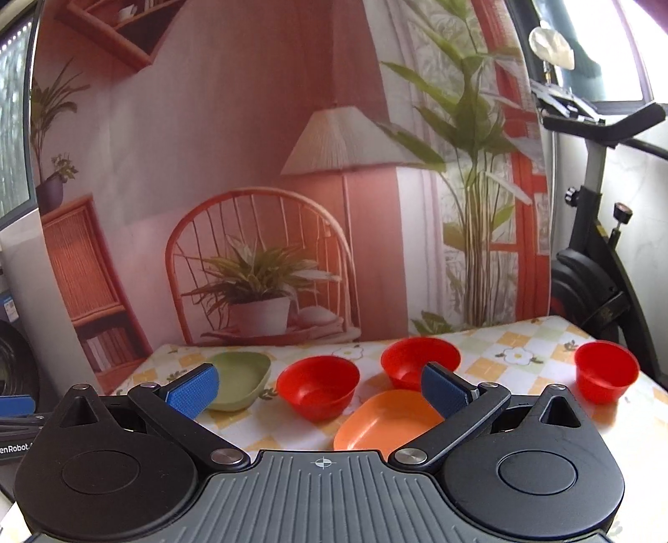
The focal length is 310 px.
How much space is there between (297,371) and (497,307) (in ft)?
1.747

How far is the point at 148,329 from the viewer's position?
72.8cm

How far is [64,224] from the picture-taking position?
0.573 metres

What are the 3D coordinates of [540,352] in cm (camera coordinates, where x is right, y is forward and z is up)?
(39.0, 44.2, -10.8)

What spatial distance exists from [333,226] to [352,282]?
5.29 inches

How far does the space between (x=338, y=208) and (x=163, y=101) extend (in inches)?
17.73

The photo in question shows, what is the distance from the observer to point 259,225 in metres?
0.631

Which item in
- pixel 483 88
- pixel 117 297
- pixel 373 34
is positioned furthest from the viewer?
pixel 117 297

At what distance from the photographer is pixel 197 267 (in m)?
0.664

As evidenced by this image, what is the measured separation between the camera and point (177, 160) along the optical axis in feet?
1.838

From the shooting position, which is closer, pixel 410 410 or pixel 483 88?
pixel 410 410

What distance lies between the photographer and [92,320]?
2.229ft

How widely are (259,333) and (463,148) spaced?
25.00 inches

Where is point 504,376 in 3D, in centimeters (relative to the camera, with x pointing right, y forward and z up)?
(29.5, 41.8, -13.4)

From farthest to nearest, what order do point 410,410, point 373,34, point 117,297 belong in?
point 117,297, point 373,34, point 410,410

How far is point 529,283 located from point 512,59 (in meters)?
0.572

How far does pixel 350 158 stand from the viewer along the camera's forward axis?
582 mm

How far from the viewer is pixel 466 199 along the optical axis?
61.6cm

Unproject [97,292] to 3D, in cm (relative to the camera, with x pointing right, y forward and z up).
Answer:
(-57.2, 66.2, -0.2)

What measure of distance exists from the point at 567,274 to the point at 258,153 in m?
0.853

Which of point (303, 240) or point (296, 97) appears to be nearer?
point (296, 97)

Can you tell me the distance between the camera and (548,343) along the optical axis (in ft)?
1.501
